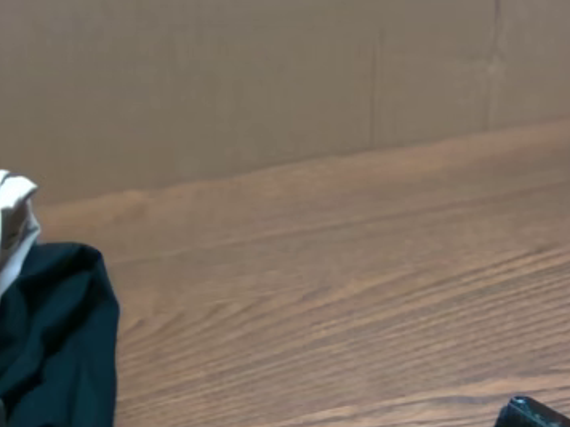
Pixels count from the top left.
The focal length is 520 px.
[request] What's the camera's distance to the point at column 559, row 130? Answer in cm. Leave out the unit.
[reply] 62.1
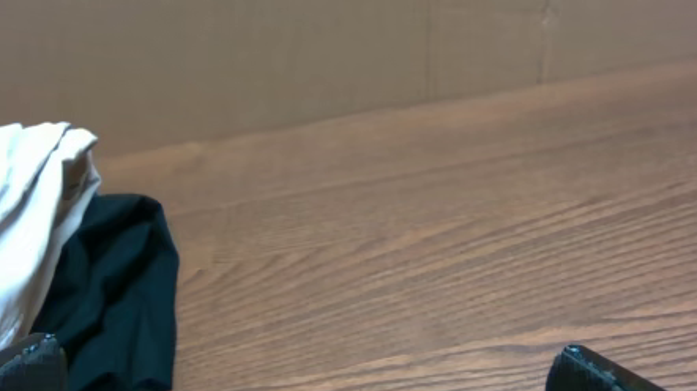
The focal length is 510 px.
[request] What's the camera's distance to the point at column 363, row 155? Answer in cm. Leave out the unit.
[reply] 52.5
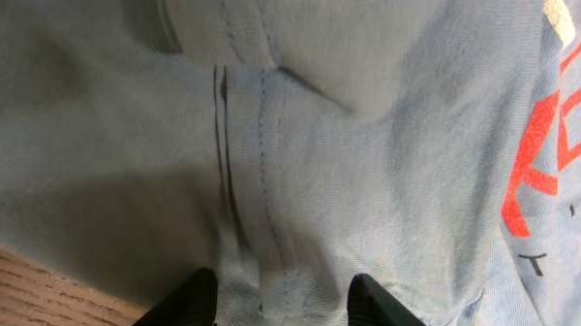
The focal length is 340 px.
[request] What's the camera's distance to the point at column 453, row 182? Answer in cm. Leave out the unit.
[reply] 11.1
